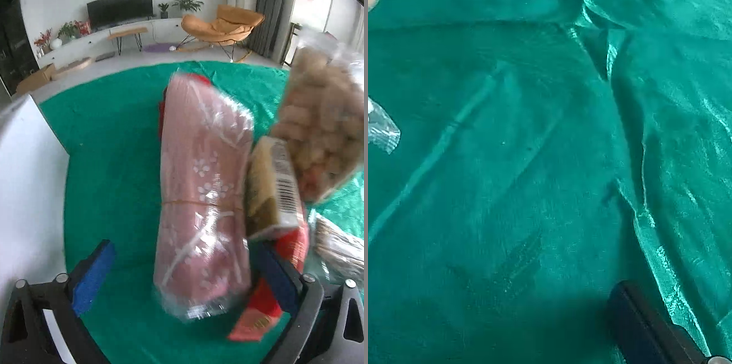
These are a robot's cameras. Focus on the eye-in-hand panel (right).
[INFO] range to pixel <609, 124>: 168 millimetres
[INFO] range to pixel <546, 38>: 206 millimetres
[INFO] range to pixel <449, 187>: 137 millimetres
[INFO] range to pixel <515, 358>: 103 millimetres
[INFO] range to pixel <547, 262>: 124 millimetres
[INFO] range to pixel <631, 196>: 145 millimetres
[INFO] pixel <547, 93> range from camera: 176 millimetres
